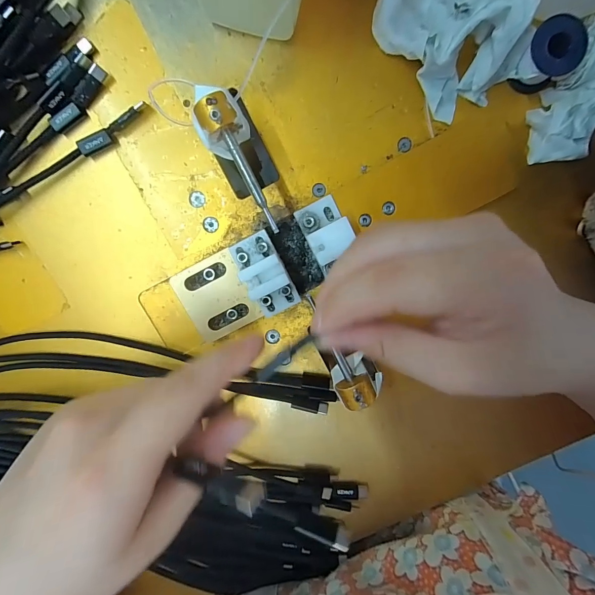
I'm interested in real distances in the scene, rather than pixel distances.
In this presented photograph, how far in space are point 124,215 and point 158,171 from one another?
0.118 ft

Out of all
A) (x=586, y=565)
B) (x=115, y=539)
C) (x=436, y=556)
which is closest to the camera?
(x=115, y=539)

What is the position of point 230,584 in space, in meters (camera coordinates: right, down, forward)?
(-0.051, 0.215, 0.246)

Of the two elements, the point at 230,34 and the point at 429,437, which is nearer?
the point at 230,34

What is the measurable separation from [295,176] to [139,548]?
0.635ft

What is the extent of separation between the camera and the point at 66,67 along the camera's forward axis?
0.18m

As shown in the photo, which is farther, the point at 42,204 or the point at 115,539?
the point at 42,204

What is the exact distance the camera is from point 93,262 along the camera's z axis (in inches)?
8.19

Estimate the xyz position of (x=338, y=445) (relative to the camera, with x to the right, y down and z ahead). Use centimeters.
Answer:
(3.0, 11.0, 24.0)

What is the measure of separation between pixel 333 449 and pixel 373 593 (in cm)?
8.1

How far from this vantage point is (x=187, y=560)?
24.3 cm

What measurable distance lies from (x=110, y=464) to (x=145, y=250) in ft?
0.45

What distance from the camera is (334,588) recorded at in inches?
8.34

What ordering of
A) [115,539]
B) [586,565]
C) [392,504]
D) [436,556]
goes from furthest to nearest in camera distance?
1. [392,504]
2. [436,556]
3. [586,565]
4. [115,539]

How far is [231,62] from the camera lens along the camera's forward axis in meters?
0.18

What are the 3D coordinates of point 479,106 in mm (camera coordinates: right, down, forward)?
(112, -118, 191)

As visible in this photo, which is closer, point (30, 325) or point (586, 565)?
point (586, 565)

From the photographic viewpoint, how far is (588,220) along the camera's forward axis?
192 mm

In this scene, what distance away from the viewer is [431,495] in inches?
10.02

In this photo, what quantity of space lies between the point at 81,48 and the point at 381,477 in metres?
0.35

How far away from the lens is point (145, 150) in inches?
7.67

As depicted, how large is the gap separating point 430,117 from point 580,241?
0.13 m

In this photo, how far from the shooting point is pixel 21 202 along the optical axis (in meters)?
0.20
